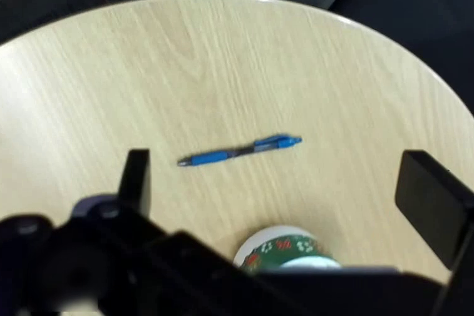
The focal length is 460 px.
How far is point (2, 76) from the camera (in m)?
0.43
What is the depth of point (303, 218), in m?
0.56
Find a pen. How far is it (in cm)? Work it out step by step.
Pixel: (240, 151)
Endpoints: (177, 163), (300, 137)
Size in the image = √((300 − 177)² + (163 − 137)²) = 126 px
Physical size ≈ 14.0 cm
Distance = focal length × physical size / size in the image = 460 × 14.0 / 126 = 51.1 cm
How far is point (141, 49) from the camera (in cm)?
45.6
